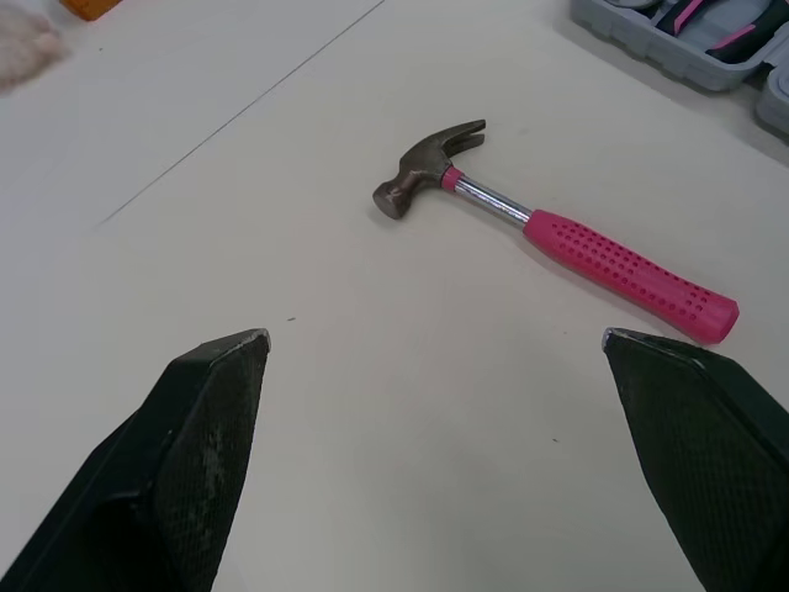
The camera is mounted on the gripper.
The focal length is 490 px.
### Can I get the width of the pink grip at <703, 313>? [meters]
0.020 meters

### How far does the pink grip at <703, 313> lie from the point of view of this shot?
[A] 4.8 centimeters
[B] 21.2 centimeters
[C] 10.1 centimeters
[B] 21.2 centimeters

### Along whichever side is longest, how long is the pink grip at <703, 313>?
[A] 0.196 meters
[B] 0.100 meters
[B] 0.100 meters

